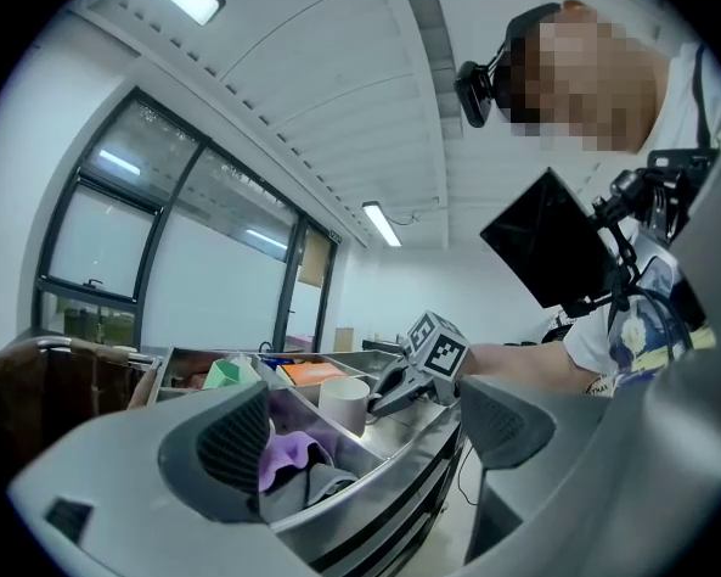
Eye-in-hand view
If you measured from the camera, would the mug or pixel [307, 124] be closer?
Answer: The nearer one is the mug.
